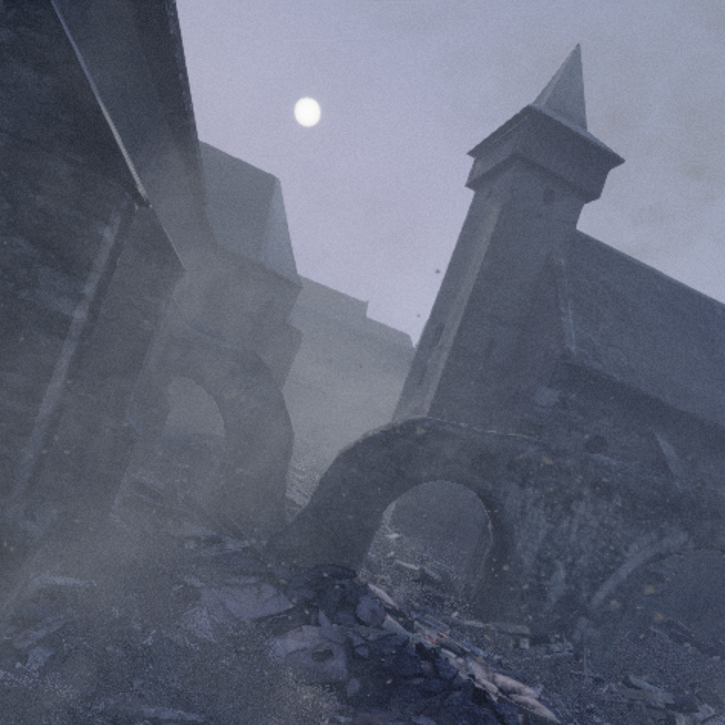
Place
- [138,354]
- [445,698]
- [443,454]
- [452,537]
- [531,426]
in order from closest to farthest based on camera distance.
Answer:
1. [445,698]
2. [138,354]
3. [443,454]
4. [531,426]
5. [452,537]

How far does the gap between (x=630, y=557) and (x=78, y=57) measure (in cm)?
1308

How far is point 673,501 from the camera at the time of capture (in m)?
11.3

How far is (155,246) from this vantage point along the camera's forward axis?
7.79 metres

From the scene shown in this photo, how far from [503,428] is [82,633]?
534 inches

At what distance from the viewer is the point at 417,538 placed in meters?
16.8

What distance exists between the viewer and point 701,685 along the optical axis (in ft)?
38.1

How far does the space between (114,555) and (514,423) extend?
12198 millimetres

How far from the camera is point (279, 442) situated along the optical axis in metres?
11.0

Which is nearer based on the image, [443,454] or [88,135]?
[88,135]

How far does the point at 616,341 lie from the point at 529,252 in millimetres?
4300

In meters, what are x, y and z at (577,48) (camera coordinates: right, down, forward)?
(8.79, -12.87, 19.84)

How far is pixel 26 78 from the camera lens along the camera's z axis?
357cm

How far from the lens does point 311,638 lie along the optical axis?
729 cm

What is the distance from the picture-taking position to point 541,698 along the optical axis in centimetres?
882

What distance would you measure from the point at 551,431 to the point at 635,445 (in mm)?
3187

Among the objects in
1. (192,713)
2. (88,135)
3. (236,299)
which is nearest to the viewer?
(88,135)

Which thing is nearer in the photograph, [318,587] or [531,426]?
[318,587]

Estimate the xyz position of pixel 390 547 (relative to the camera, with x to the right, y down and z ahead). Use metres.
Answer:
(0.74, 4.91, 13.10)

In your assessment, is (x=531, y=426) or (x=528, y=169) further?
(x=528, y=169)

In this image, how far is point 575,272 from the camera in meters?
18.1

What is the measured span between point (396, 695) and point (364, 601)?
210 centimetres

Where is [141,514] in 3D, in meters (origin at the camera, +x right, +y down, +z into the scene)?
(-4.28, 2.94, 9.59)
